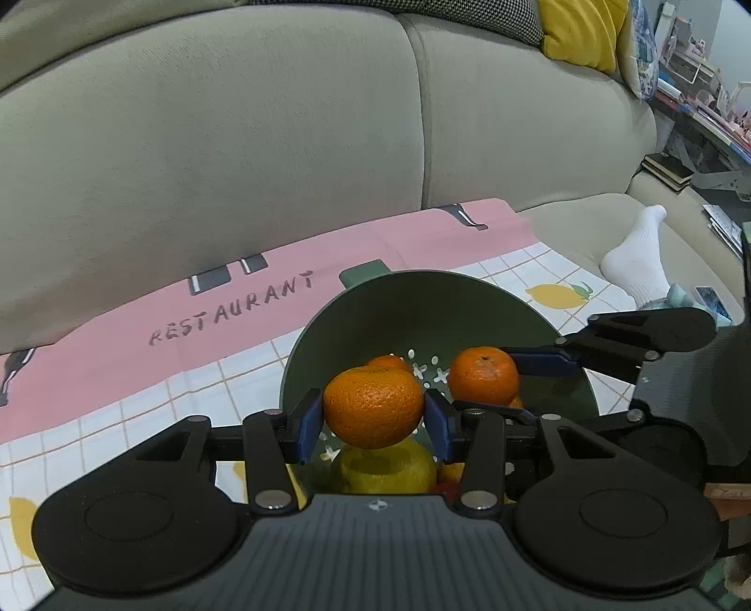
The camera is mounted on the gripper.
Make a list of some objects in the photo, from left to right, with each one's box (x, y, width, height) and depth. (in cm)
- beige sofa: [0, 5, 742, 348]; 24.9 cm
- green colander: [280, 260, 318, 232]; 26.1 cm
- white sock: [600, 205, 70, 103]; 39.8 cm

